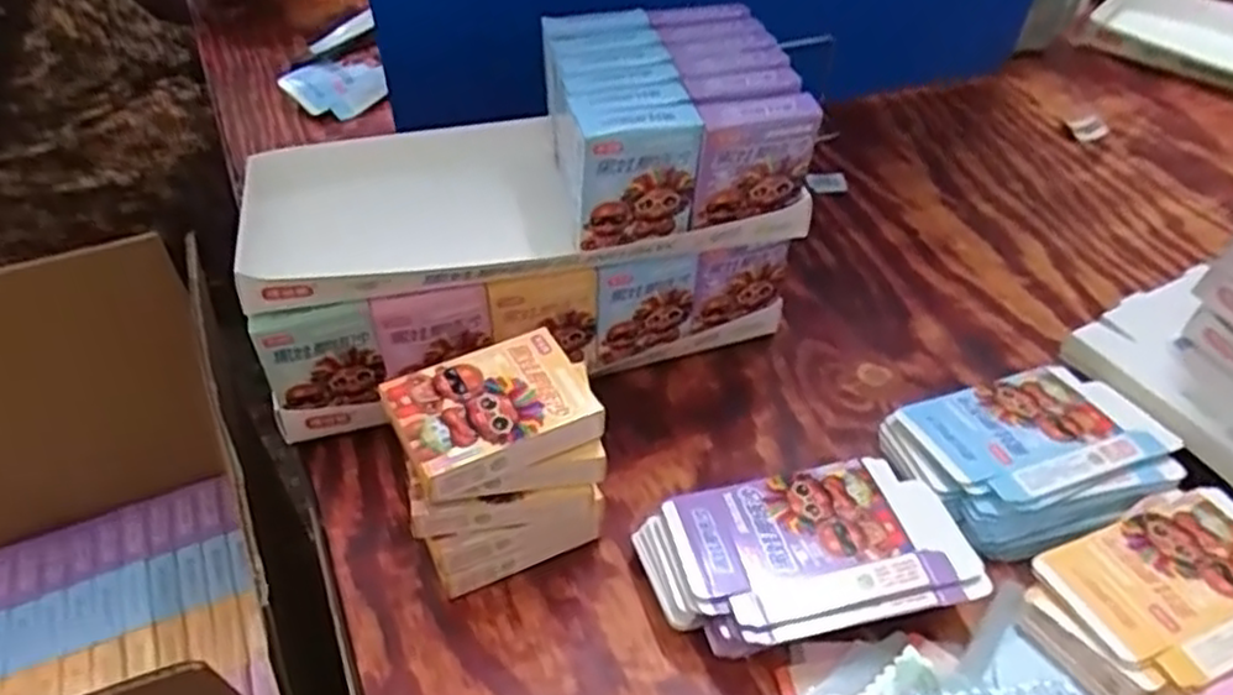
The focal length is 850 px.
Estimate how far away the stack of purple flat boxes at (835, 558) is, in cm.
45.9
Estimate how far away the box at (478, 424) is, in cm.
42.4
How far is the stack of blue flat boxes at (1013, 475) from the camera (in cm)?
50.4
